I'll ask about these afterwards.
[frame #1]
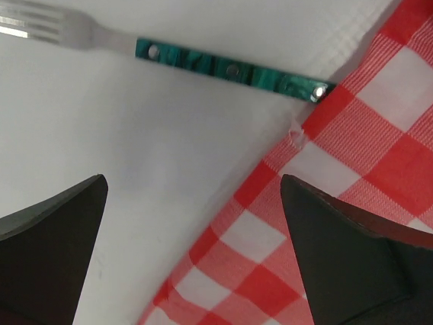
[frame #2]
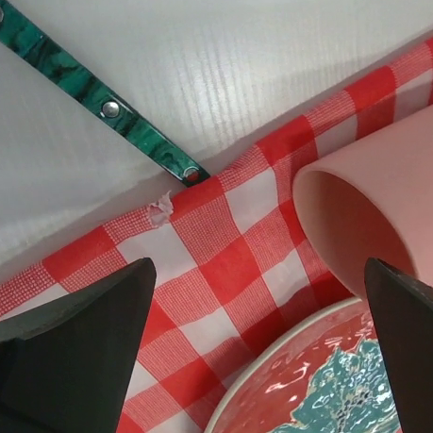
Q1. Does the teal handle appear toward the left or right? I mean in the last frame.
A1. left

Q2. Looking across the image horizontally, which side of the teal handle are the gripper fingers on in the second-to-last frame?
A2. left

